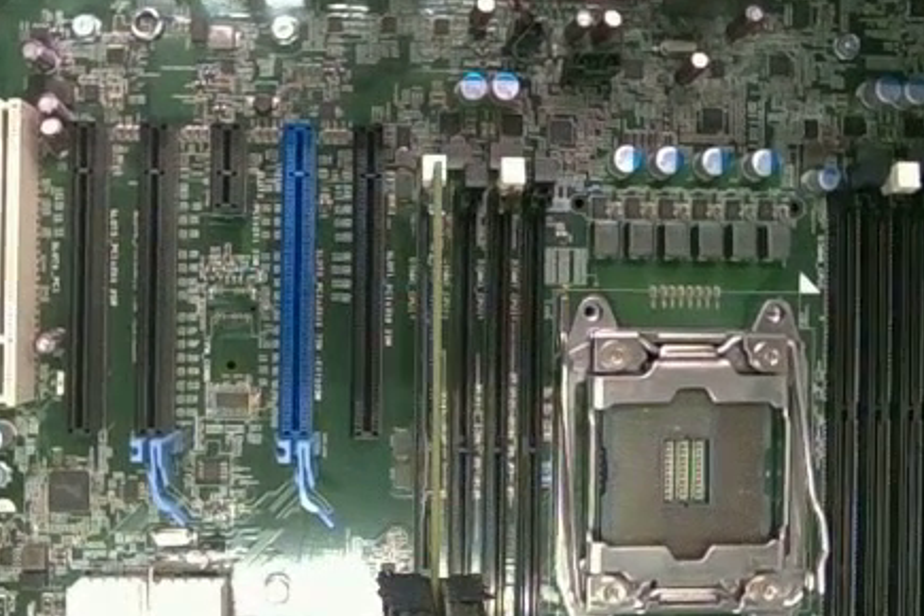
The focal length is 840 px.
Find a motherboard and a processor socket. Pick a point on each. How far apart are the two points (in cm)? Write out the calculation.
Motherboard: at (313, 292), depth ~ 25.1 cm
Processor socket: at (689, 512), depth ~ 25.3 cm
Difference in the image plane ~ 13.2 cm
Depth difference = 25.3 - 25.1 = 0.2 cm
Straight-line distance = sqrt(difference in the image plane**2 + depth difference**2) = sqrt(13.2**2 + 0.2**2) = 13.2 cm
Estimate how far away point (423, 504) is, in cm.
25.2
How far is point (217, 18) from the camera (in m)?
0.252
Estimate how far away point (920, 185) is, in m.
0.243
